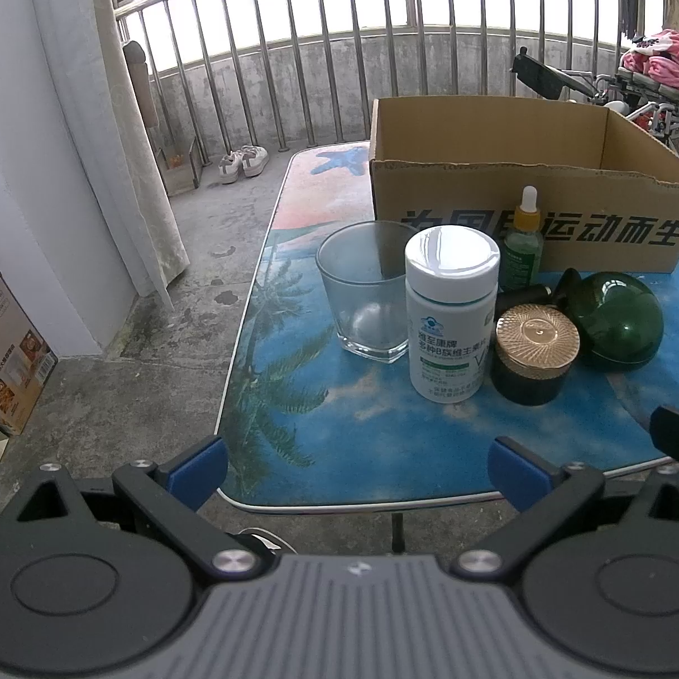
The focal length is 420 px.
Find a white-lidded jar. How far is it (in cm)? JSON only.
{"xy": [452, 262], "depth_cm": 21.4}
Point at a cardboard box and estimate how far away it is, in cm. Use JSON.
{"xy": [619, 202], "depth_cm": 29.2}
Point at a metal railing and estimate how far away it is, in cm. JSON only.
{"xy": [420, 25], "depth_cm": 155.3}
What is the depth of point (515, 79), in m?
1.689
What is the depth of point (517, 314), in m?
0.271
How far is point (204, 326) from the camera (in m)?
1.113
